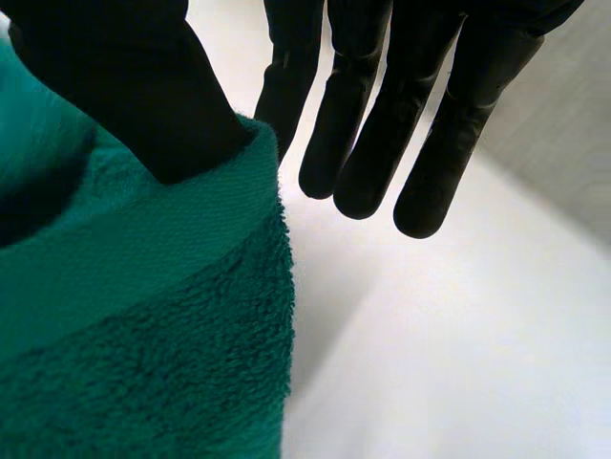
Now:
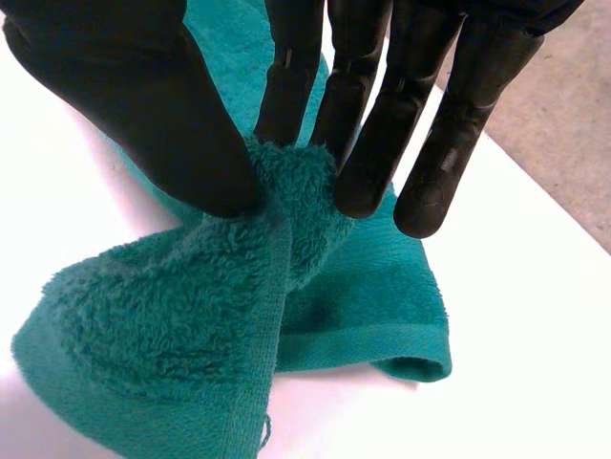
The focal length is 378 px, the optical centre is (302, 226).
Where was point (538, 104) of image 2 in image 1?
[549, 119]
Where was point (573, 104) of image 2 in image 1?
[587, 116]
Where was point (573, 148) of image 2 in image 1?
[593, 162]
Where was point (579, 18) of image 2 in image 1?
[582, 27]
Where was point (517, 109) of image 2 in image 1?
[527, 126]
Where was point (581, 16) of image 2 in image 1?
[585, 24]
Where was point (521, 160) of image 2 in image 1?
[537, 178]
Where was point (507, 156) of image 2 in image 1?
[522, 176]
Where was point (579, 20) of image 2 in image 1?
[583, 28]
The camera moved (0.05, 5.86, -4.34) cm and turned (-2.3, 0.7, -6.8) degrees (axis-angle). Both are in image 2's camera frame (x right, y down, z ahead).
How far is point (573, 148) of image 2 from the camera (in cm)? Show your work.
In image 1: (593, 162)
Lens distortion: small
With the camera's turn undone = (593, 162) rotated by (2.3, -0.7, 6.8) degrees = (594, 182)
Disparity in y = 182 - 148 = 34 px
Pixels from centre = 182 - 226 = -44 px
Depth = (focal length · move down - pixels from centre · move ahead) / disparity = (378 · 5.86 - (-44) · (-4.34)) / 34 = (2215.08 - 190.96) / 34 = 2024.12 / 34 = 59.5 cm
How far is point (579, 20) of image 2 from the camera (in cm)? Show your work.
In image 1: (583, 28)
Lens distortion: small
With the camera's turn undone = (583, 28) rotated by (2.3, -0.7, 6.8) degrees = (604, 45)
Disparity in x = 604 - 579 = 25 px
Pixels from centre = 604 - 302 = 302 px
Depth = (focal length · move right - pixels from centre · move ahead) / disparity = (378 · 0.05 - 302 · (-4.34)) / 25 = (18.9 - (-1310.68)) / 25 = 1329.58 / 25 = 53.2 cm
